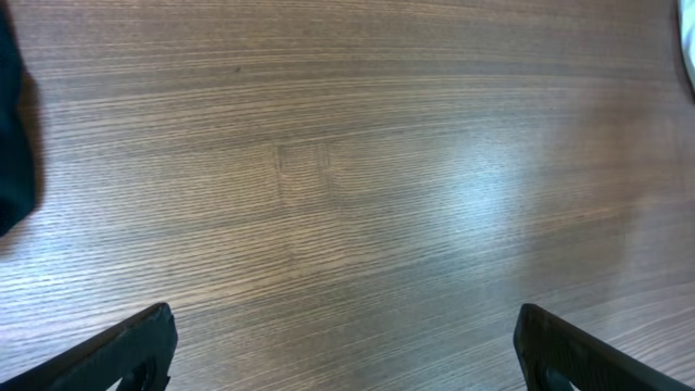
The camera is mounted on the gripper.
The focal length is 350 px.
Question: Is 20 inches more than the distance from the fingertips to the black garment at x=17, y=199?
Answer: yes

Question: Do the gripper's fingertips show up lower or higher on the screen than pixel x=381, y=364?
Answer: higher

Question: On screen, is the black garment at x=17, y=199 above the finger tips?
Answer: yes

